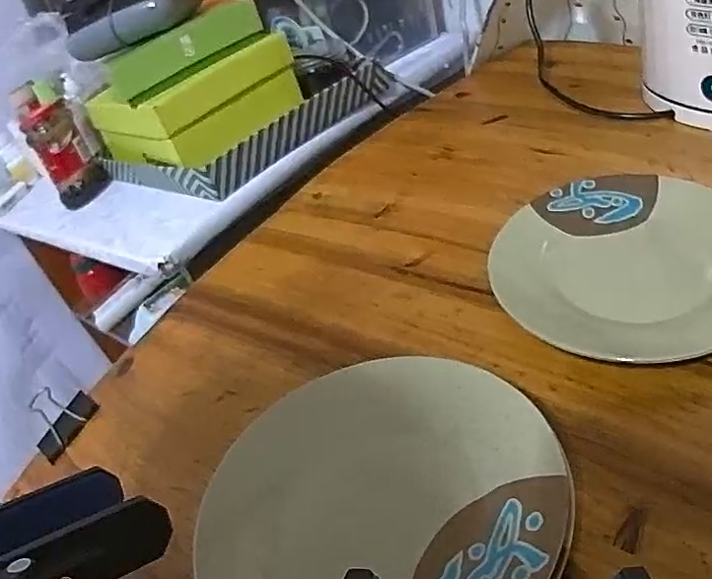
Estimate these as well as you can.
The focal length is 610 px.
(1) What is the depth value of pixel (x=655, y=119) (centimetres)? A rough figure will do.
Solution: about 42 centimetres
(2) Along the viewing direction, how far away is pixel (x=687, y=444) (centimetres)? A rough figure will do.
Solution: about 21 centimetres
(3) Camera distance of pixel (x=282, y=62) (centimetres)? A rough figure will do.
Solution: about 57 centimetres
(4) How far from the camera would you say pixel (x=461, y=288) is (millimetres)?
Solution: about 331 millimetres
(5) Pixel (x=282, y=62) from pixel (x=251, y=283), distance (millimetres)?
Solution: about 276 millimetres
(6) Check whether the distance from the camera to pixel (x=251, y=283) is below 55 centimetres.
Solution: yes
